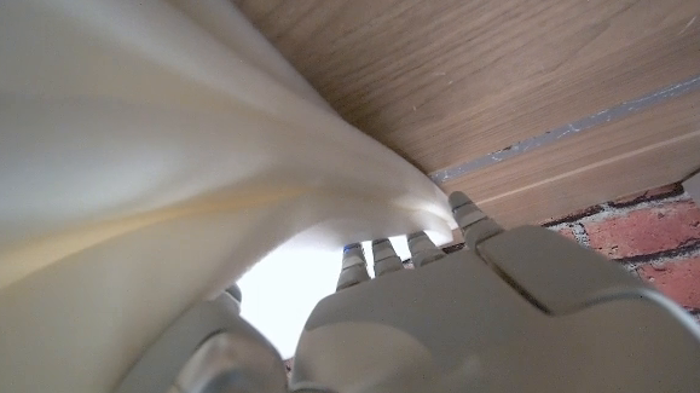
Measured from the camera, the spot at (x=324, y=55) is 103 mm away.
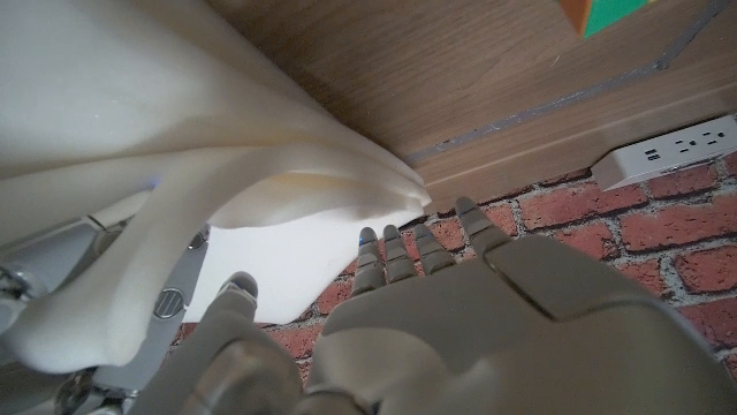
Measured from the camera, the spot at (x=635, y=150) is 367 mm away.
